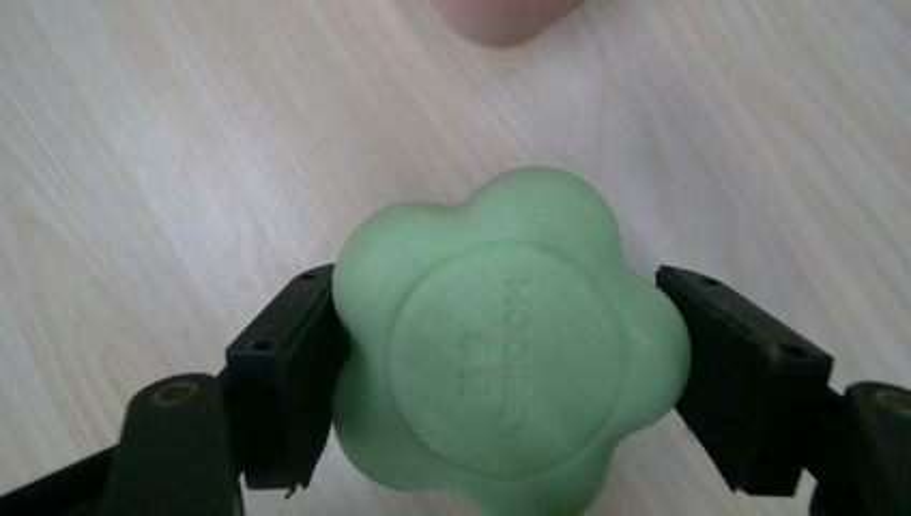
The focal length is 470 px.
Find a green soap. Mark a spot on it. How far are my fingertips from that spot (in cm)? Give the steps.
Where the fingertips would meet: at (491, 284), depth ≈ 11.2 cm
Green soap: at (521, 360), depth ≈ 6.5 cm
Forward = object depth − fingertip depth = 6.5 − 11.2 = -4.7 cm
Right of the fingertips ≈ 0.0 cm
Down from the fingertips ≈ 0.8 cm
Total distance = √(forward² + right² + down²) = √((-4.7)² + 0.0² + 0.8²) = 4.8 cm
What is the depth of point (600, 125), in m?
0.150
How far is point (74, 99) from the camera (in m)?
0.153
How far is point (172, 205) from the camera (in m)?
0.151
